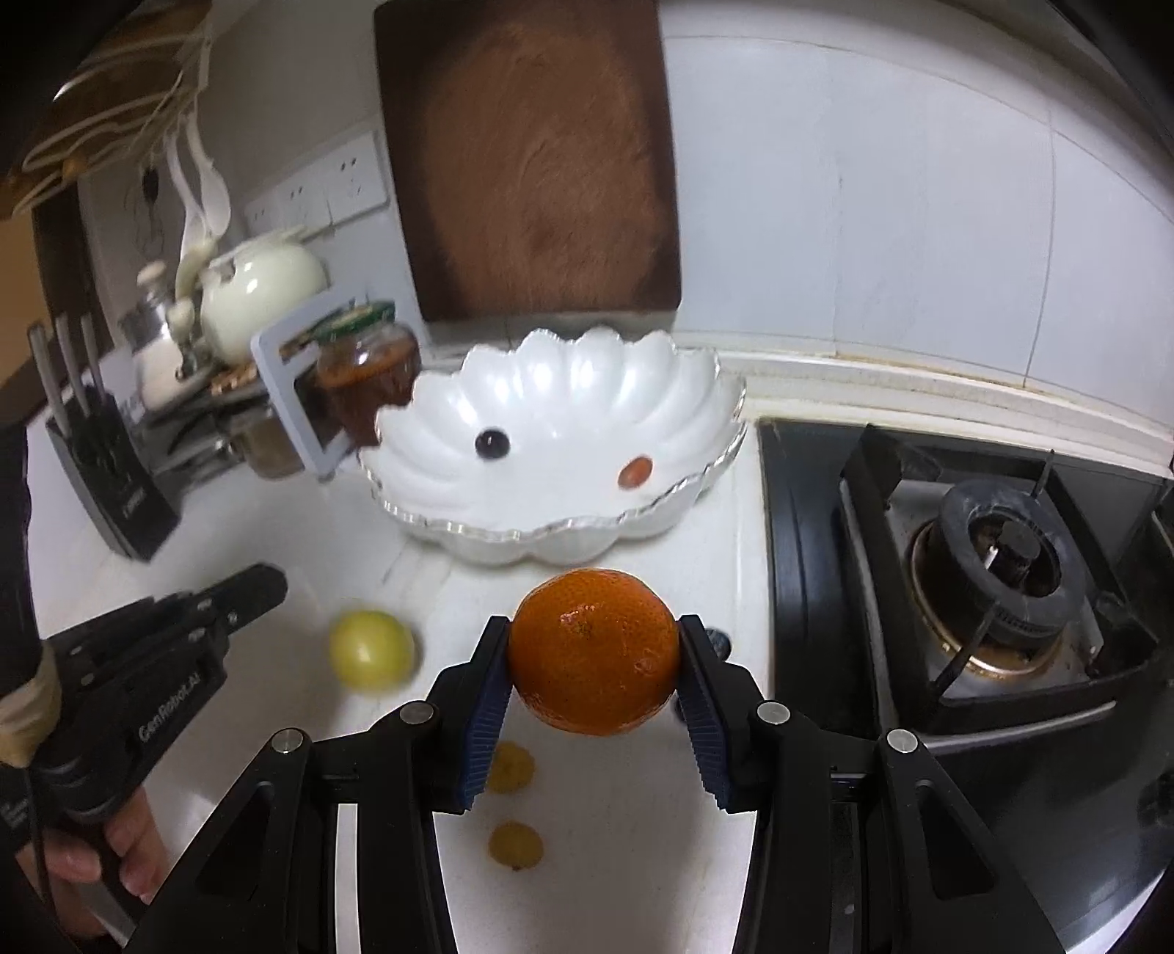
If the orange at <593, 654> were in the middle of the frame, which direction, left or right, would the camera turn to put the green fruit at <373, 647> there instead?
Options: left | right
left
To wedge a folded napkin into the gap between the green fruit at <373, 647> and the orange at <593, 654>, which side of the green fruit at <373, 647> should it go against, from the camera's view: right or left?
Options: right | left
right
A robot reported the green fruit at <373, 647> as the more distant object compared with the orange at <593, 654>. Was that report accurate?
Options: yes | no
yes
